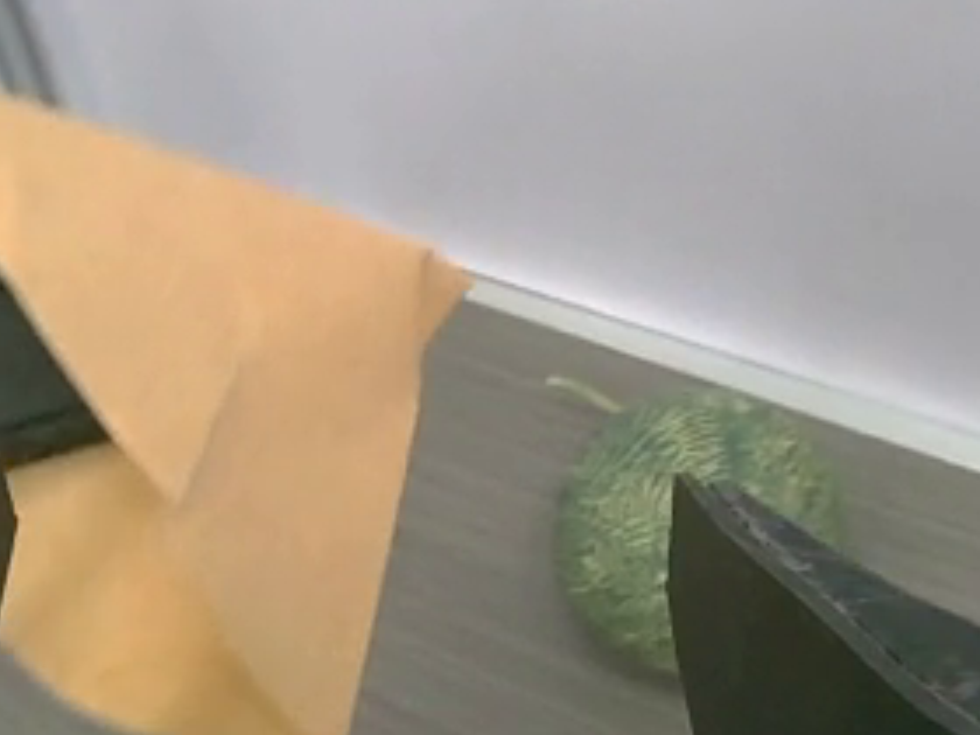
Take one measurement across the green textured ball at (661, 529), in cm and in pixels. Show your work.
True size ~ 11.4 cm
Endpoints: (572, 601), (793, 424)
Size in the image = sqrt((793 - 572)**2 + (601 - 424)**2) = 283 px
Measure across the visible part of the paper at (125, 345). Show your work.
True size ~ 8.3 cm
Endpoints: (38, 675), (177, 154)
Size in the image = sqrt((177 - 38)**2 + (675 - 154)**2) = 539 px
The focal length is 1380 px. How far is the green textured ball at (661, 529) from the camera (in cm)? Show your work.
Depth = focal length * true size / size in the image = 1380 * 11.4 / 283 = 55.6 cm
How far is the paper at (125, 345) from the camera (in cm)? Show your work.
Depth = focal length * true size / size in the image = 1380 * 8.3 / 539 = 21.3 cm
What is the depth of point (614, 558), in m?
0.54
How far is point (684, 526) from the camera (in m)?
0.14
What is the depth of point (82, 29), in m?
0.88
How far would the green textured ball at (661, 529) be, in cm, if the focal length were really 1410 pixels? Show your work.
Depth = focal length * true size / size in the image = 1410 * 11.4 / 283 = 56.8 cm
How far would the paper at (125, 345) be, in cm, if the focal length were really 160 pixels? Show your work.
Depth = focal length * true size / size in the image = 160 * 8.3 / 539 = 2.5 cm
